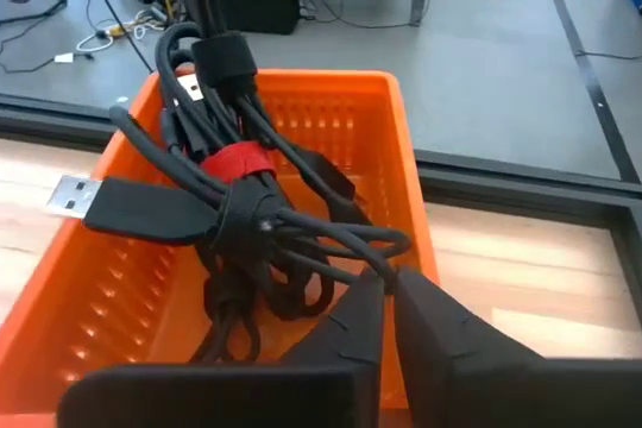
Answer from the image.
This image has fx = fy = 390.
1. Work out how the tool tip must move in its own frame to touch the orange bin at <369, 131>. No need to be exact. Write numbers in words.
left: zero centimetres; up: three centimetres; forward: ten centimetres
